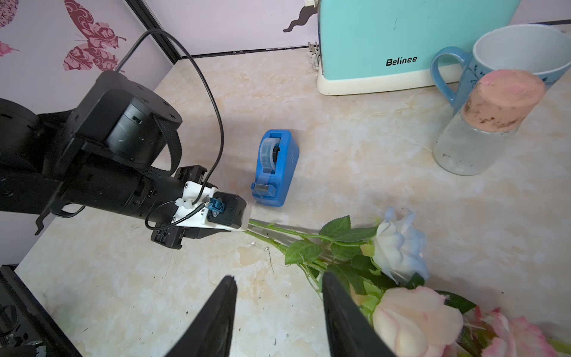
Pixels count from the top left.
Left or right: which way must the jaws travel to line up with the mint-green toaster?
right

How far does the camera sit from the mint-green toaster, in inches? Just the number.
11.9

With 20 inches more along my pointing direction, would I still be short of the tape dispenser?
no

How far to the left or right of where the gripper is pointing is the tape dispenser, in inches? Just the number. Use signs: + is right.
-0.1

